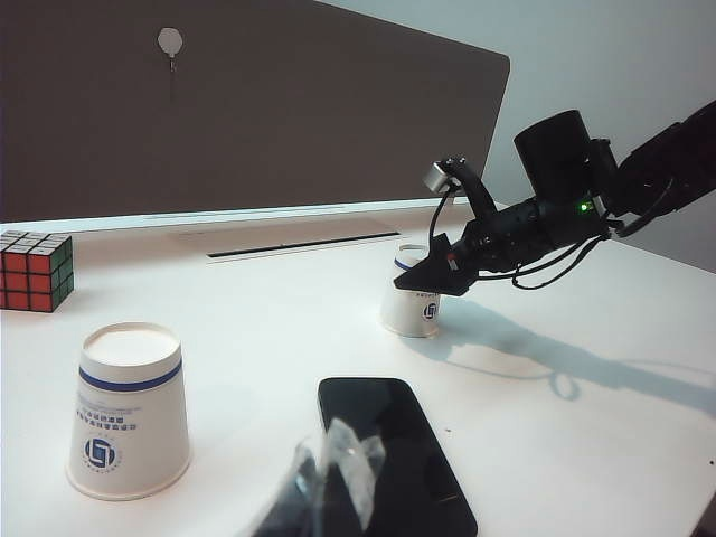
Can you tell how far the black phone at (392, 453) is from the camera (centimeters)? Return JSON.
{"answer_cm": 35.8}
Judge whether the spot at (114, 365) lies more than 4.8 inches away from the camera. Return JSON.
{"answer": true}
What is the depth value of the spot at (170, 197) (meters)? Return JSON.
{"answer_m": 0.724}
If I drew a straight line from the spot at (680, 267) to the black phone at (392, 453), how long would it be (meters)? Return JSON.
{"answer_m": 0.898}
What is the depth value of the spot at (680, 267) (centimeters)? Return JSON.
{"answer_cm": 101.0}
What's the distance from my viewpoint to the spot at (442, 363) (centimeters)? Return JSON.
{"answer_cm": 50.5}
